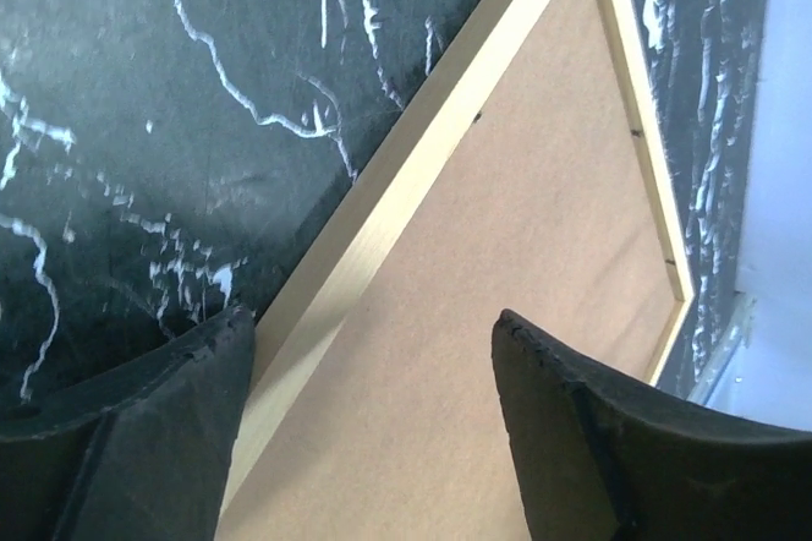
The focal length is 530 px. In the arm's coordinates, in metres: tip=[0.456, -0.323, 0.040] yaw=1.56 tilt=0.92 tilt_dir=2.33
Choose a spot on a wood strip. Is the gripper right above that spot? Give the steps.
Wood strip: pixel (302, 320)
Going straight down, the gripper lands at: (351, 307)
Gap right in the picture ≈ -0.017 m
Gap up in the picture ≈ 0.001 m
Picture right, in the arm's axes = (cos(yaw), sin(yaw)) = (cos(1.56), sin(1.56)) = (0.011, 1.000)
Picture up, in the arm's axes = (-sin(yaw), cos(yaw)) = (-1.000, 0.011)
Move = gap right × picture right + gap up × picture up = -0.017 × (0.011, 1.000) + 0.001 × (-1.000, 0.011) = (-0.001, -0.017) m
New position = tip + move = (0.456, -0.323) + (-0.001, -0.017) = (0.455, -0.340) m
Distance to move = √((-0.001)² + (-0.017)²) = 0.017 m
Lined up (within 0.02 m)? 0.017 < 0.02, so yes
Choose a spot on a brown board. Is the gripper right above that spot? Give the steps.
Brown board: pixel (537, 238)
Going straight down, the gripper lands at: (351, 307)
Gap right in the picture ≈ 0.119 m
Gap up in the picture ≈ -0.002 m
Picture right, in the arm's axes = (cos(yaw), sin(yaw)) = (cos(1.56), sin(1.56)) = (0.011, 1.000)
Picture up, in the arm's axes = (-sin(yaw), cos(yaw)) = (-1.000, 0.011)
Move = gap right × picture right + gap up × picture up = 0.119 × (0.011, 1.000) + (-0.002) × (-1.000, 0.011) = (0.003, 0.119) m
New position = tip + move = (0.456, -0.323) + (0.003, 0.119) = (0.459, -0.204) m
Distance to move = √(0.003² + 0.119²) = 0.119 m
Lined up (within 0.02 m)? 0.119 ≥ 0.02, so no
